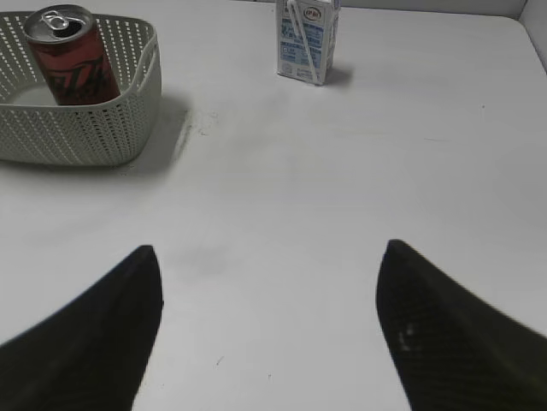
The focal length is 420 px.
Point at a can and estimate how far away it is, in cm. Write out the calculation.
Position in the image: (61, 33)
Opposite edges: (40, 66), (103, 45)
Apparent span = √((103 - 40)² + (66 - 45)²) = 66 px
True span ≈ 5.6 cm
Distance = focal length · true span / apparent span = 420 · 5.6 / 66 = 35.6 cm
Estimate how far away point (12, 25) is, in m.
0.44
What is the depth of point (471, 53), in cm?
56.0
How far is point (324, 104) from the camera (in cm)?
49.7
